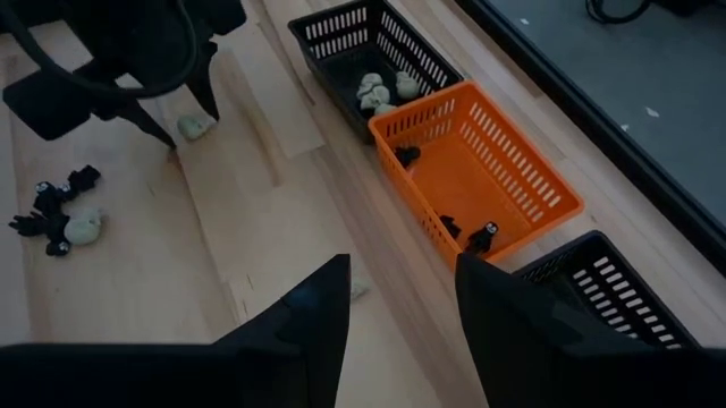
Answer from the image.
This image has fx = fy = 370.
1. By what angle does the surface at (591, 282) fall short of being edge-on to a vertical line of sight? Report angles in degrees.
9 degrees
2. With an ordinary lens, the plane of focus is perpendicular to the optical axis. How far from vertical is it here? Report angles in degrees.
61 degrees
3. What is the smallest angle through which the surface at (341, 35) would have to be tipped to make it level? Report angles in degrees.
75 degrees
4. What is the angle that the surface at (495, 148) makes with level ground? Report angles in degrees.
79 degrees
